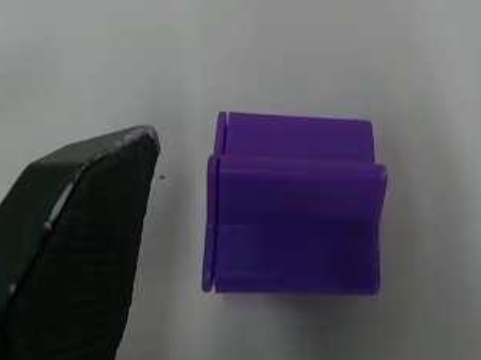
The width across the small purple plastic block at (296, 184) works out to 0.033 m.
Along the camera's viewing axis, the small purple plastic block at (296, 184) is 0.115 m out.
